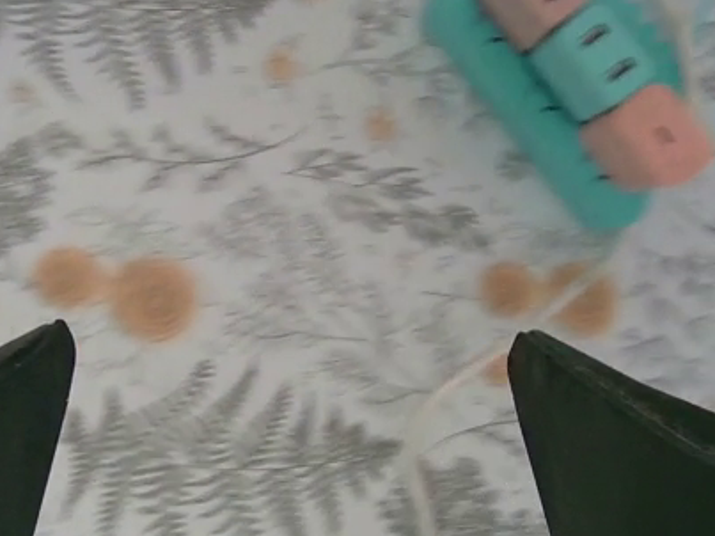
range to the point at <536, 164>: 14 inches
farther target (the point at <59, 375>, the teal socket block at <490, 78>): the teal socket block at <490, 78>
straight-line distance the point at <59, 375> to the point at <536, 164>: 11 inches
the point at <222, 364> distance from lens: 13 inches
